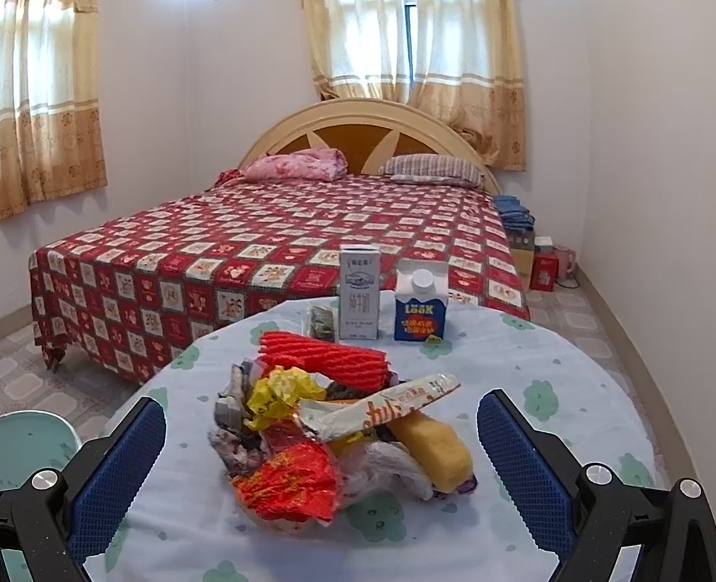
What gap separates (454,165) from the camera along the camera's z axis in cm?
219.5

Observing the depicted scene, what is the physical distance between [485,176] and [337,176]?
1000 millimetres

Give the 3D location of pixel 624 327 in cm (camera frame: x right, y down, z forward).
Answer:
(136.0, 18.2, 161.2)

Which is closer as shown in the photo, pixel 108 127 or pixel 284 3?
pixel 108 127

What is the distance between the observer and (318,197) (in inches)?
70.83

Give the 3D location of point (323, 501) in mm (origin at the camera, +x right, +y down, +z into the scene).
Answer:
(-18, 123, 202)

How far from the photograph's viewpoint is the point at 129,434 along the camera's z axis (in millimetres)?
80

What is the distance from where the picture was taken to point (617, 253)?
5.844 ft

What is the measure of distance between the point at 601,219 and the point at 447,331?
209.7 centimetres

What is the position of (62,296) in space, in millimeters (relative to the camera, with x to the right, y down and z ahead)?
(-1091, 24, 1131)

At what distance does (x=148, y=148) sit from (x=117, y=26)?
41.62 inches

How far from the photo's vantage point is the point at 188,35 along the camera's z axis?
2624 millimetres

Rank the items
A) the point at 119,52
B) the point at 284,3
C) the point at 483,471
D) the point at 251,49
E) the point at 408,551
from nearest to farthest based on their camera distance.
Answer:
the point at 408,551 < the point at 483,471 < the point at 119,52 < the point at 284,3 < the point at 251,49

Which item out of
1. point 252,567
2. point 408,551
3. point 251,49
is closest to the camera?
point 252,567

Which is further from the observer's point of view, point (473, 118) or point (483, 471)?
point (473, 118)

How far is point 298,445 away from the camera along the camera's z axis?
0.779 ft

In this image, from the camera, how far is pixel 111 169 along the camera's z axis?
7.377ft

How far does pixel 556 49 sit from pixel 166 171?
3.120 m

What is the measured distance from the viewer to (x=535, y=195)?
8.018ft

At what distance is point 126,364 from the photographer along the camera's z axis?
1111mm

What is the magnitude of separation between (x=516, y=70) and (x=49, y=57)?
9.923 ft

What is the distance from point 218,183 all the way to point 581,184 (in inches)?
100.03

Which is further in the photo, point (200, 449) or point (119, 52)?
point (119, 52)
